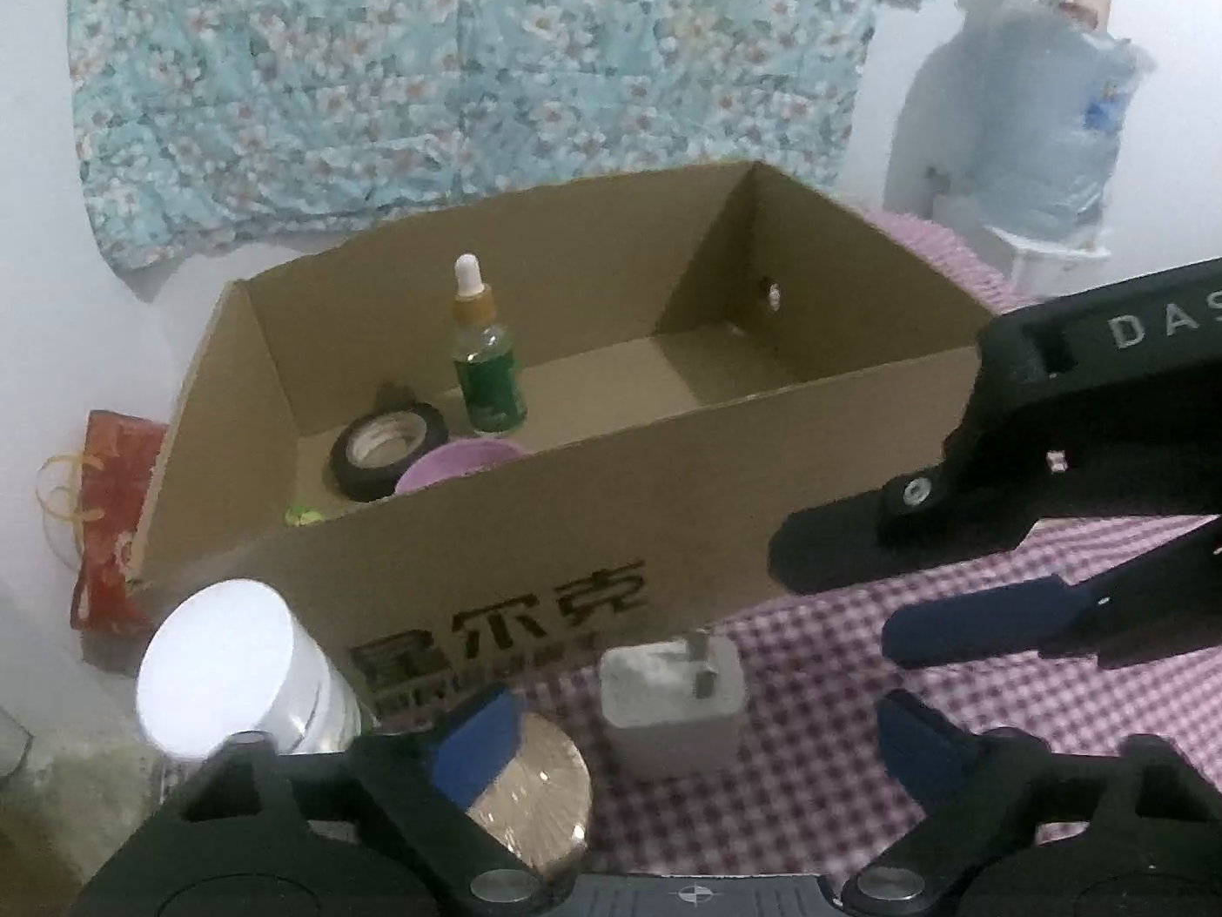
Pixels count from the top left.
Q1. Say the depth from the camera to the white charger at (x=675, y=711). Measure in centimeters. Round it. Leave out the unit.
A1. 17

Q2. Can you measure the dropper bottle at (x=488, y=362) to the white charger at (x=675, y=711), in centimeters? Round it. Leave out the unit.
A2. 19

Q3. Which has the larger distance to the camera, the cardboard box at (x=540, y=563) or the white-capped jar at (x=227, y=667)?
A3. cardboard box

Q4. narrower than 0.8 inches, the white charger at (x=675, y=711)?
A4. no

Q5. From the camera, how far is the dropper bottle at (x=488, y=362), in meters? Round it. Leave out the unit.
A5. 0.28

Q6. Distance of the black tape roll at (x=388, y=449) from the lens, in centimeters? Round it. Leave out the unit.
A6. 30

